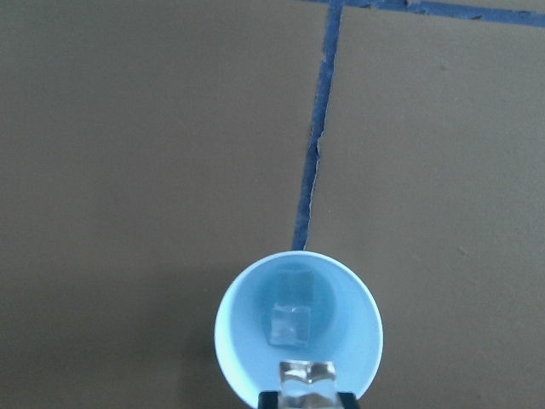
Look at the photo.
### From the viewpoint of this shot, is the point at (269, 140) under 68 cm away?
yes

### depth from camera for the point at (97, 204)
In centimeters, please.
27.7 cm

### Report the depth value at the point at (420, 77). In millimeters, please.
270 mm

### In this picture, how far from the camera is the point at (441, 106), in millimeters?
268 mm

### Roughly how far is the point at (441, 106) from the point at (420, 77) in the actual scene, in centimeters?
2.5 cm

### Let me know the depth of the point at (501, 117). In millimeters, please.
265 mm

